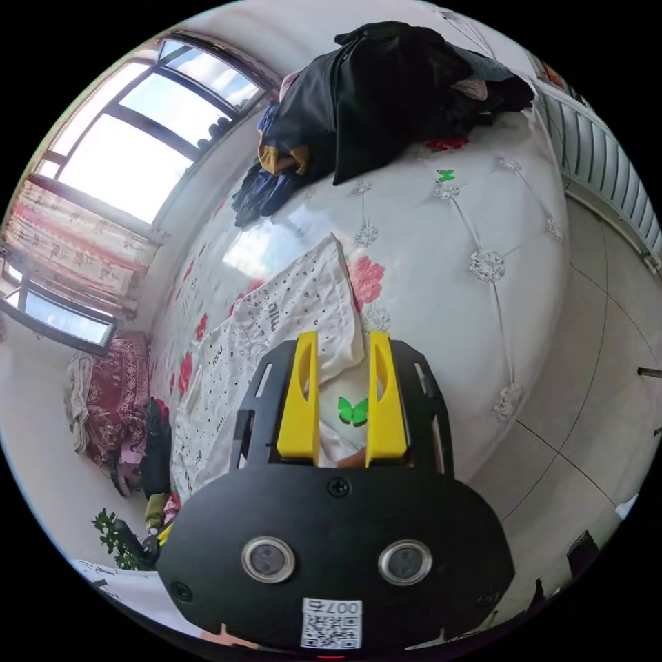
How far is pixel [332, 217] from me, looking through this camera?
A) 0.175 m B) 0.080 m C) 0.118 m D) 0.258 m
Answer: D) 0.258 m
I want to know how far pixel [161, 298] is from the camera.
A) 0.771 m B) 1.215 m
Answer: B) 1.215 m
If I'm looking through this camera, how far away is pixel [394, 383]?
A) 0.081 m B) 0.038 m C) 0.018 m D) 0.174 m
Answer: A) 0.081 m
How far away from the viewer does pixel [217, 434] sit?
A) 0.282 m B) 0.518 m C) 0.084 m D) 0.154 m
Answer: A) 0.282 m
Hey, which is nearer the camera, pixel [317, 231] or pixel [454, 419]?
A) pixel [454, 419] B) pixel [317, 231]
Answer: A) pixel [454, 419]
